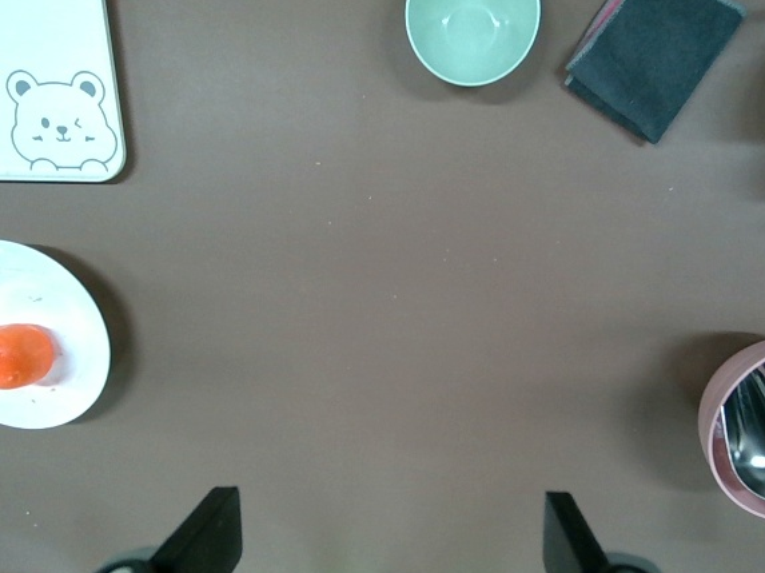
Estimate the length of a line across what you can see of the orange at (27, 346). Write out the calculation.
Physical size ~ 6.6 cm
Edge pixels: (27, 325), (27, 384)
Apparent size = 384 - 325 = 59 px
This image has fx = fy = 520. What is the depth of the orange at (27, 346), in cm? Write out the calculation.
Distance = focal length * physical size / apparent size = 520 * 6.6 / 59 = 58.2 cm
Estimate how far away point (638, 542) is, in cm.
64.5
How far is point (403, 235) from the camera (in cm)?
56.2
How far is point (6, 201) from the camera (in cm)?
57.4
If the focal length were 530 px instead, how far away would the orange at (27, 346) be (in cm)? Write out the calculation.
Distance = focal length * physical size / apparent size = 530 * 6.6 / 59 = 59.3 cm
